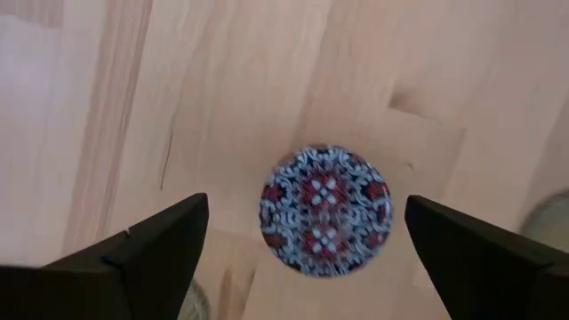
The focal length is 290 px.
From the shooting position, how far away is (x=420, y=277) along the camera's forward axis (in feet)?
0.58

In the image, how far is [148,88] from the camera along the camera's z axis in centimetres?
16.0

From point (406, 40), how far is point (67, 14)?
0.18 meters

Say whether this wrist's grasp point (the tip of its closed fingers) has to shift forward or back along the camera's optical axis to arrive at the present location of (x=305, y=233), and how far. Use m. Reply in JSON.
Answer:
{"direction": "forward", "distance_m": 0.020}

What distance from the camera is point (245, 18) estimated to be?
15.4 cm

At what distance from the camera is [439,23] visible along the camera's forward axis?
0.504ft

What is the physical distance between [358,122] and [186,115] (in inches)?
3.82

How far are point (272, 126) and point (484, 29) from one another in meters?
0.13

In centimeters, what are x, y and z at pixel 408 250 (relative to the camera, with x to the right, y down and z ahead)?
(7.5, 5.4, 17.3)

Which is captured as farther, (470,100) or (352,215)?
(470,100)

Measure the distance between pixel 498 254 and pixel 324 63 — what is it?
4.76 inches

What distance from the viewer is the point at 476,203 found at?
16.9cm

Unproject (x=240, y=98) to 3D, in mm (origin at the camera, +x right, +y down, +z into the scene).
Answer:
(-24, -34, 161)

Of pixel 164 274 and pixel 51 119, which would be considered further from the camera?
pixel 51 119

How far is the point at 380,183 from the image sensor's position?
4.95 inches

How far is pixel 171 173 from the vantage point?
0.17 metres

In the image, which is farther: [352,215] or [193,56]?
[193,56]

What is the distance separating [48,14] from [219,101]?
103mm

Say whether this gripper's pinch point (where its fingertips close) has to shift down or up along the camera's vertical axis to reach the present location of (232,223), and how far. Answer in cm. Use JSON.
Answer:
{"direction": "down", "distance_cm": 1.9}

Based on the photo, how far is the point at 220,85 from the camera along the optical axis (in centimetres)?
16.0

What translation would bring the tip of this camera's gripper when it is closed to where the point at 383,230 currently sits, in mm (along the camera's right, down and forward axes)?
(33, 13, 17)

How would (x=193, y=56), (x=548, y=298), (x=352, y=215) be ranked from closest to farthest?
1. (x=548, y=298)
2. (x=352, y=215)
3. (x=193, y=56)

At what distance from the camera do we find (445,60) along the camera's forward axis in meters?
0.16

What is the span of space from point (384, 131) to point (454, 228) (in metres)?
0.09

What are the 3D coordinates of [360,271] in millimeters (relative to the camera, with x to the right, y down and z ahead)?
(47, 68, 175)

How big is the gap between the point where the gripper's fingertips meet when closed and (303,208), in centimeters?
1.8

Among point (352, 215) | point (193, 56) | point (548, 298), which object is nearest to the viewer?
point (548, 298)
